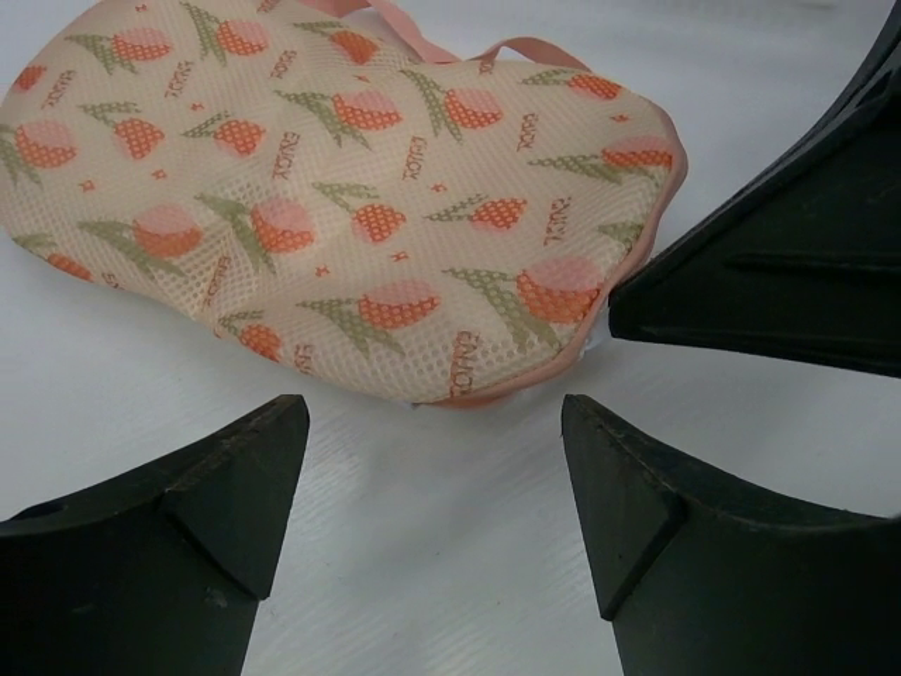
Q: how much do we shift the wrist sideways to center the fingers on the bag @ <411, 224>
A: 1.0 centimetres to the left.
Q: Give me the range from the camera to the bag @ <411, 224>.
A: ~21.0 centimetres.
